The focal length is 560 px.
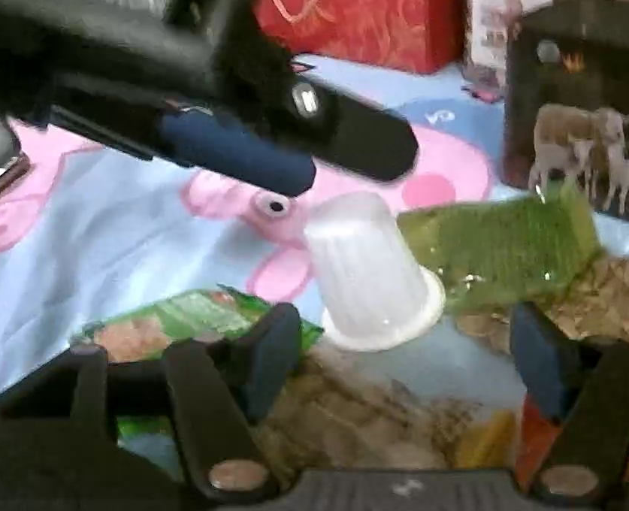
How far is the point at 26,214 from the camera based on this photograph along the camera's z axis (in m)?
0.298

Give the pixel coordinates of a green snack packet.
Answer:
[499,252]

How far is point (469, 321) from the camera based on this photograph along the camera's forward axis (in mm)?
191

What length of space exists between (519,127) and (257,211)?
0.132 m

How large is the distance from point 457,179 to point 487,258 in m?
0.081

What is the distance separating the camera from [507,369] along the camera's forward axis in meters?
0.174

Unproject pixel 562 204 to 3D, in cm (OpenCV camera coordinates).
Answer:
(10.2, -2.0, 21.4)

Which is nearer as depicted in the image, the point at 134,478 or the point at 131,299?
the point at 134,478

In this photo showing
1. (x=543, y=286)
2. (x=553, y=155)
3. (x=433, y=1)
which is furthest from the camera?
(x=433, y=1)

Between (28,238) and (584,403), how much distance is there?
28.6 centimetres

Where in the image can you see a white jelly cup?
(372,279)

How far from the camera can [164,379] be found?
0.286 ft

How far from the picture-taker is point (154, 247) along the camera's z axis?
259 mm

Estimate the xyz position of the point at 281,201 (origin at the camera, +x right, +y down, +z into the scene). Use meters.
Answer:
(-0.016, -0.026, 0.276)

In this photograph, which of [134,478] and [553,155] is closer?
[134,478]

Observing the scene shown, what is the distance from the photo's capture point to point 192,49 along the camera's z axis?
92mm

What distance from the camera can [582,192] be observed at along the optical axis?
236 mm

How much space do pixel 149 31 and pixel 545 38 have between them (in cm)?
18.7

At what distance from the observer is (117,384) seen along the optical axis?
0.280ft
